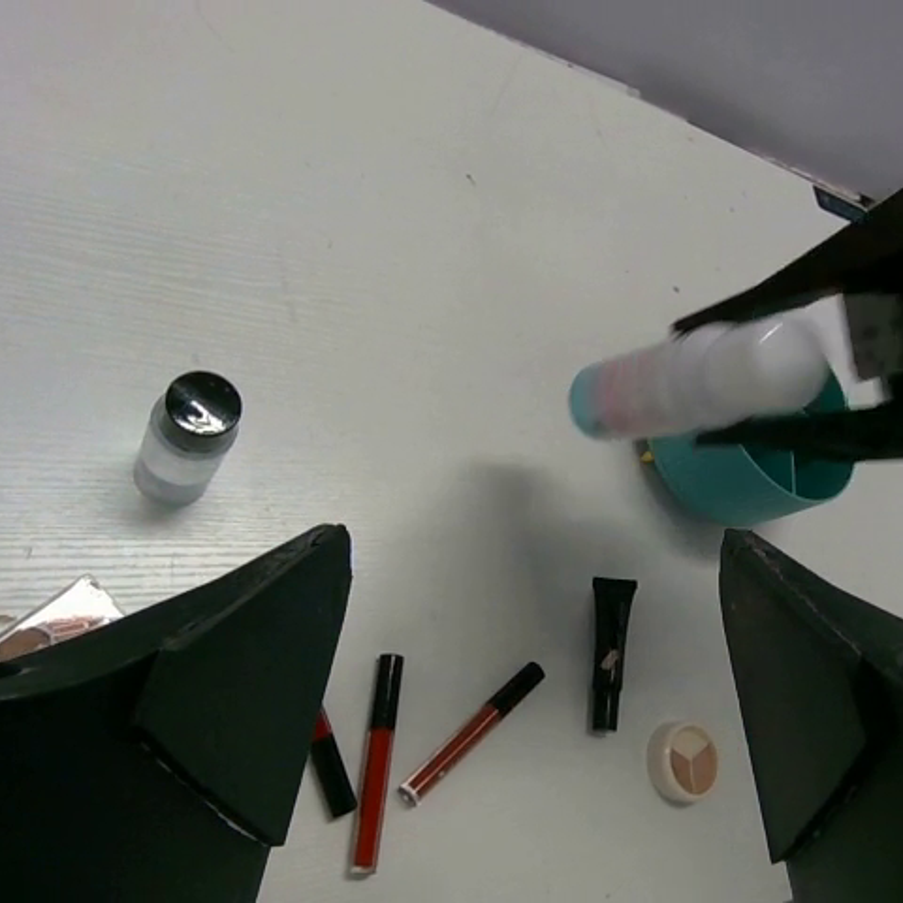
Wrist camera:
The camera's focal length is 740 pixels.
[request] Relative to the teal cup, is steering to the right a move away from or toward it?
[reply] toward
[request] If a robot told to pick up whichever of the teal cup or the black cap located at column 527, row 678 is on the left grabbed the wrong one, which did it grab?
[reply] the teal cup
